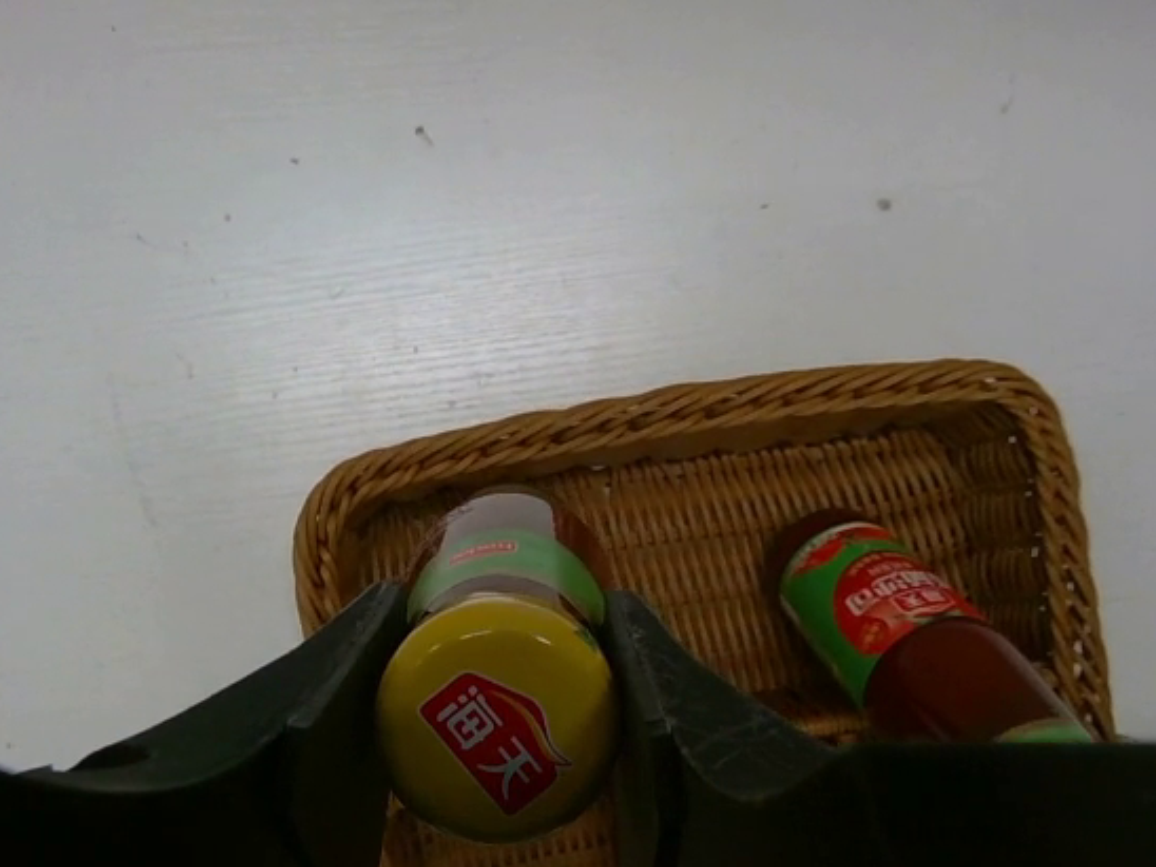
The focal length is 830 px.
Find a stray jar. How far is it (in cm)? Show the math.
Pixel: (496, 695)
Opposite edges: (385, 674), (604, 656)
Size in the image = √((604 − 385)² + (674 − 656)²) = 220 px
Actual size ≈ 2.9 cm
Depth = focal length × actual size / size in the image = 830 × 2.9 / 220 = 10.9 cm
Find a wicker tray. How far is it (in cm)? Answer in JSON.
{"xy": [952, 452], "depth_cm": 36.0}
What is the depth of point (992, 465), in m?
0.340
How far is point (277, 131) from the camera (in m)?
0.345
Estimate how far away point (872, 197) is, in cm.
36.7
